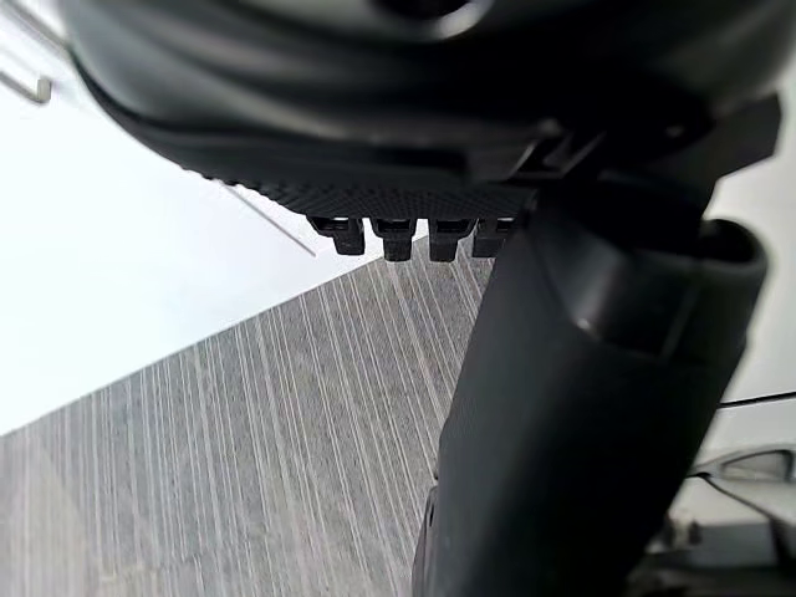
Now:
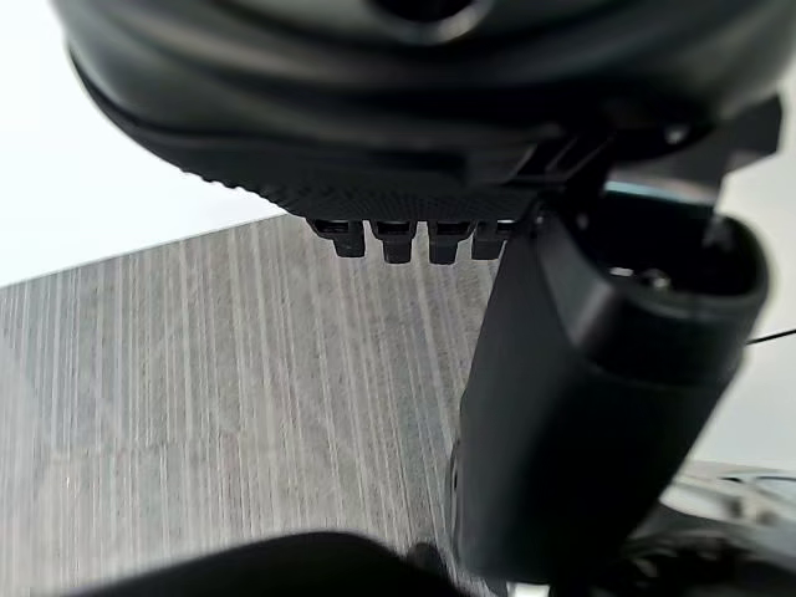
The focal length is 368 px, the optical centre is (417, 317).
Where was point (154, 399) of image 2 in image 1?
[184, 508]
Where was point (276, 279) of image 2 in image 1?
[282, 368]
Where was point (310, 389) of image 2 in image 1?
[327, 478]
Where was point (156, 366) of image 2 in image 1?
[182, 474]
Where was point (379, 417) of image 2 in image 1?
[400, 498]
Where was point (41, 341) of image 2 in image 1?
[83, 463]
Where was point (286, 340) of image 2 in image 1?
[298, 429]
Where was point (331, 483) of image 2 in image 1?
[361, 579]
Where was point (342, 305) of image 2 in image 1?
[347, 384]
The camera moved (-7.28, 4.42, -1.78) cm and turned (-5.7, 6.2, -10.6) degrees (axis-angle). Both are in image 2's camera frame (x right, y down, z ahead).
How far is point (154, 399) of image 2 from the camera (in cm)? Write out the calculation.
In image 1: (184, 508)
Lens distortion: small
Without the rotation = (184, 508) rotated by (5.7, -6.2, 10.6) degrees = (105, 427)
Parallax in x = 105 − 154 = -49 px
Pixels from centre = 105 − 417 = -312 px
Depth = (focal length × move right − pixels from centre × move ahead) ÷ parallax = (368 × (-7.28) − (-312) × (-1.78)) ÷ (-49) = (-2679.04 − 555.36) ÷ (-49) = -3234.4 ÷ (-49) = 66.0 cm
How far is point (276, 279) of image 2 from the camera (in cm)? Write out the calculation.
In image 1: (282, 368)
Lens distortion: small
Without the rotation = (282, 368) rotated by (5.7, -6.2, 10.6) degrees = (232, 302)
Parallax in x = 232 − 276 = -44 px
Pixels from centre = 232 − 417 = -185 px
Depth = (focal length × move right − pixels from centre × move ahead) ÷ parallax = (368 × (-7.28) − (-185) × (-1.78)) ÷ (-44) = (-2679.04 − 329.3) ÷ (-44) = -3008.34 ÷ (-44) = 68.4 cm
